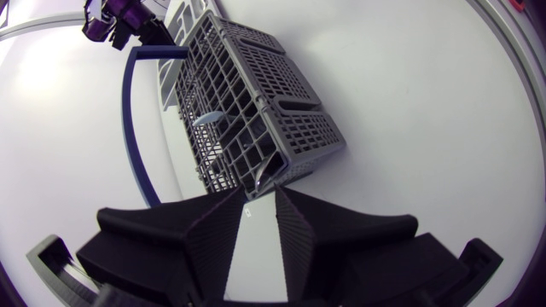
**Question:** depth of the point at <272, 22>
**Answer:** That's 28.4 cm.

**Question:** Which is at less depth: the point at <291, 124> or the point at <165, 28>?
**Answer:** The closer one is the point at <291, 124>.

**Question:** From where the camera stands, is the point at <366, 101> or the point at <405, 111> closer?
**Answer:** It looks like the point at <405, 111> is nearer.

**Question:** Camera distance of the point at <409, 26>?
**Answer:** 14.4 cm from the camera.

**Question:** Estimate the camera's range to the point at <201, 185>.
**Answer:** Roughly 52.2 cm.

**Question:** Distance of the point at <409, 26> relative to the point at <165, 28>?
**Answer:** My estimate is 40.3 cm.

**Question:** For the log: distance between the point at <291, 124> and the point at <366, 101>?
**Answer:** They're about 10.4 cm apart.

